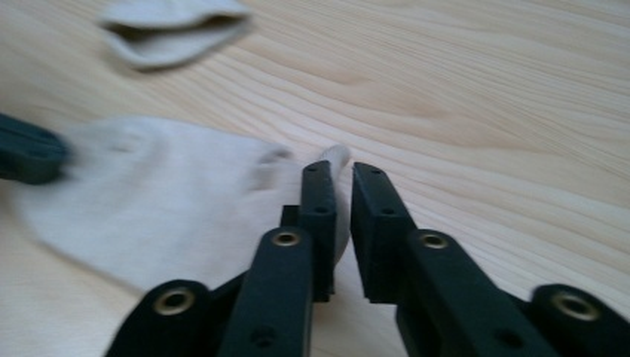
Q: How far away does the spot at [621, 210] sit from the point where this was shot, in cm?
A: 14.4cm.
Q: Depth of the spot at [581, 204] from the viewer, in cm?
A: 14.6cm.
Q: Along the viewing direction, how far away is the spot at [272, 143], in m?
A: 0.166m.
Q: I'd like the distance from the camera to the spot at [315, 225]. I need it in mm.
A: 77mm.
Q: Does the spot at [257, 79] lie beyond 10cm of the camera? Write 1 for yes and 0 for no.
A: 1
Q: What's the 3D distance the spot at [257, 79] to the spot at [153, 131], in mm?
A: 68mm.
